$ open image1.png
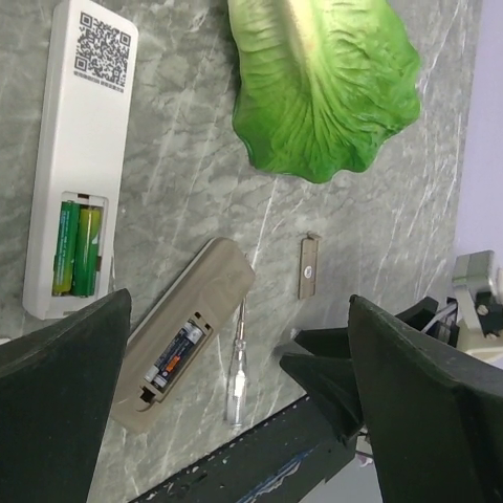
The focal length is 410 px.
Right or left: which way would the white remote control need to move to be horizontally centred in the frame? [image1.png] Right.
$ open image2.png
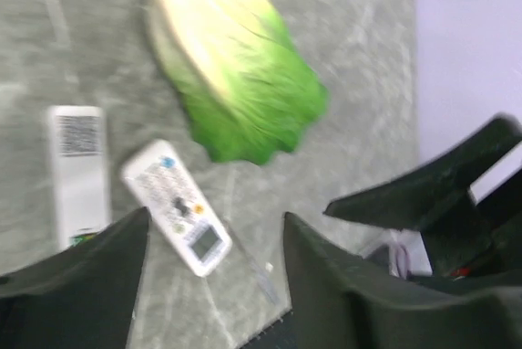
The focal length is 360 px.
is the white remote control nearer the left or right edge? Left.
